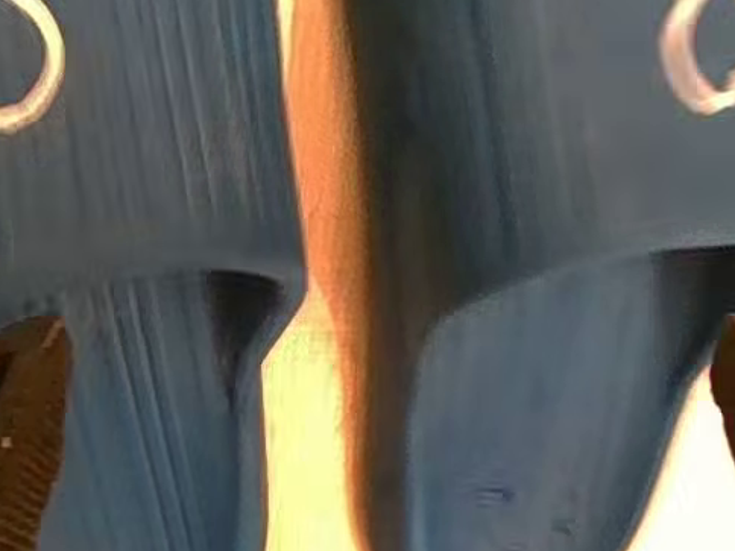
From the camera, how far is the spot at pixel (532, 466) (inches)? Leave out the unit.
11.7
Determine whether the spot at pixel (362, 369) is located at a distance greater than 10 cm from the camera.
Yes
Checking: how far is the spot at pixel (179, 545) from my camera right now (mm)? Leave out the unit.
269
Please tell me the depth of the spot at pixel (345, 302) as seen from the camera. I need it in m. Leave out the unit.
0.278
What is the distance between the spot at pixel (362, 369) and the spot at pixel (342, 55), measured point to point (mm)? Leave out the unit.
88
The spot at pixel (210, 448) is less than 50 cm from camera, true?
Yes
